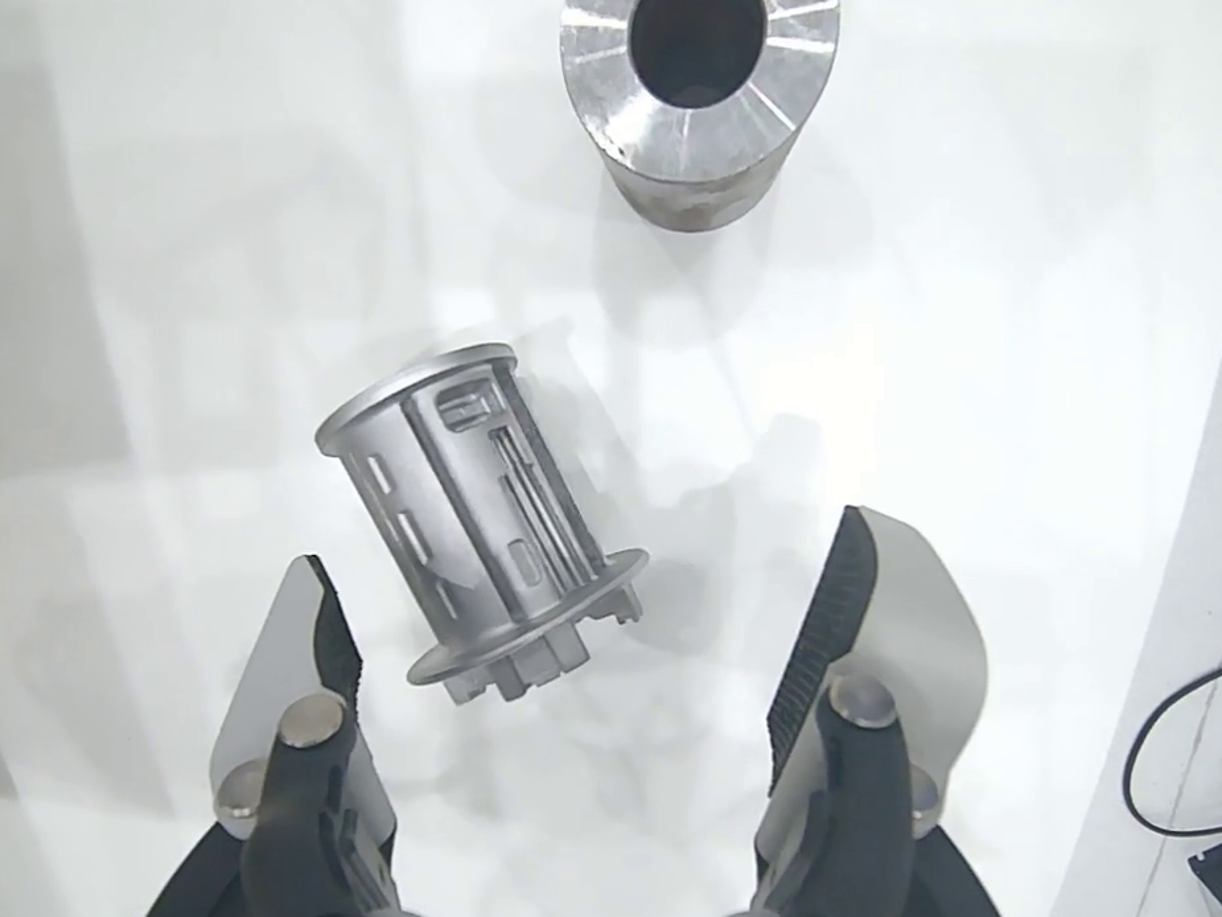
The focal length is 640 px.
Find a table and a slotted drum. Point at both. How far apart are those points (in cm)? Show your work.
Table: pixel (171, 147), depth ≈ 14.8 cm
Slotted drum: pixel (485, 504), depth ≈ 12.3 cm
Gap across the image ≈ 12.1 cm
Depth gap = 14.8 - 12.3 = 2.5 cm
Total distance = √(gap across the image² + depth gap²) = √(12.1² + 2.5²) = 12.4 cm
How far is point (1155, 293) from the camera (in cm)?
12.7
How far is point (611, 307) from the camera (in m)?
0.146
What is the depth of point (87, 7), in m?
0.139
